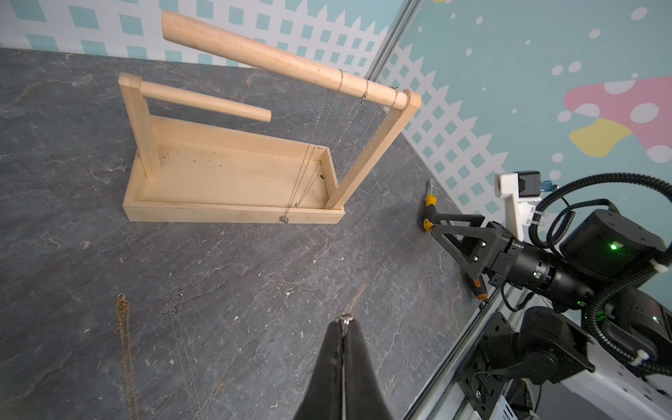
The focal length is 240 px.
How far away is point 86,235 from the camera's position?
27.6 centimetres

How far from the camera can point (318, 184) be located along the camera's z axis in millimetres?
474

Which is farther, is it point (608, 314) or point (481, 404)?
point (481, 404)

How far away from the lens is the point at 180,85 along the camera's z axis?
1.481 feet

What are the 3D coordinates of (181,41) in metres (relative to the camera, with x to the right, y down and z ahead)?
(-0.114, -0.109, 0.169)

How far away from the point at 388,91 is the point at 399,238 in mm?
318

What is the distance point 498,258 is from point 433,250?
22.7 cm

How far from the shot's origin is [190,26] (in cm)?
16.5

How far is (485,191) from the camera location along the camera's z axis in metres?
0.672

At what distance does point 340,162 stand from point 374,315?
1.016 ft

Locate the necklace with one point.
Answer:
[344, 320]

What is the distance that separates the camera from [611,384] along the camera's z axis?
304mm

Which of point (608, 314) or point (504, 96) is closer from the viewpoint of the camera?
point (608, 314)

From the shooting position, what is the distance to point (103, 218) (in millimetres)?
291

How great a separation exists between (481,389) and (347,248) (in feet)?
0.998

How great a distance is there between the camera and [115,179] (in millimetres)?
319

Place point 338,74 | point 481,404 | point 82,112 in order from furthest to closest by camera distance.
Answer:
point 481,404 → point 82,112 → point 338,74

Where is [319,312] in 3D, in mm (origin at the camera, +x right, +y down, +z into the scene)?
(-29, 150, 347)
